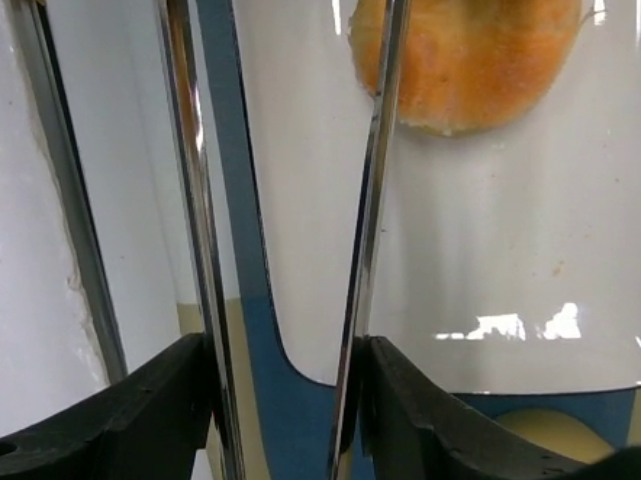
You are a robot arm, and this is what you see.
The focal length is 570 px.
gripper tip distance to the bun at (489, 38)	4.1 inches
